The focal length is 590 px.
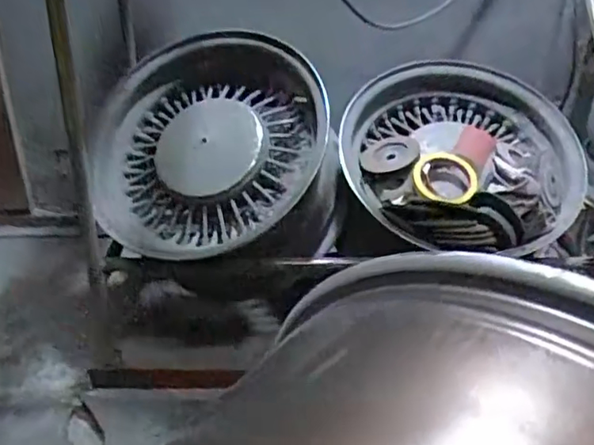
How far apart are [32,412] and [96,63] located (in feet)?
2.009

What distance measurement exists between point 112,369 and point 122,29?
0.557 metres

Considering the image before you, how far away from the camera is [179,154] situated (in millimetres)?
878

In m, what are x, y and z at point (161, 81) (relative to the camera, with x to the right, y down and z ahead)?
(-0.214, -0.222, 0.924)

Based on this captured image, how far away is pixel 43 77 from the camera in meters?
1.062

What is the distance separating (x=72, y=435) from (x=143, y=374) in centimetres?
12.9

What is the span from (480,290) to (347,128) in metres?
0.614

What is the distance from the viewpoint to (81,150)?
0.879 meters

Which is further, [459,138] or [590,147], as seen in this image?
[590,147]

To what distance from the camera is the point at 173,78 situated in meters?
0.925

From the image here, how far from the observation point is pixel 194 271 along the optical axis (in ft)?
2.872

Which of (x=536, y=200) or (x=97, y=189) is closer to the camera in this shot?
(x=536, y=200)

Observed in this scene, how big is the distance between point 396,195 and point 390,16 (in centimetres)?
36.5

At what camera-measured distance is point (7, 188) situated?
4.053 feet

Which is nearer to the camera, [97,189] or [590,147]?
[97,189]

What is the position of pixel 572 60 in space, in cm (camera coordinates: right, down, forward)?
(53.9, -31.7, 114.9)

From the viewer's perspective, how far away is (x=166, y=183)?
35.53 inches

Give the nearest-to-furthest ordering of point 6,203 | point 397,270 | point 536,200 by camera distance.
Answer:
point 397,270 → point 536,200 → point 6,203

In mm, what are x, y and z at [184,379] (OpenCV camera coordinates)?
(-172, 240, 897)

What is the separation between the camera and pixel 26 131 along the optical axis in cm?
119.5

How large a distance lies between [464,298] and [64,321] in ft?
2.867

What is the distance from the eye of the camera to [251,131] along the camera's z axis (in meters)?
0.859

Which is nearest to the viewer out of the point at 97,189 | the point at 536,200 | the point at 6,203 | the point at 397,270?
the point at 397,270
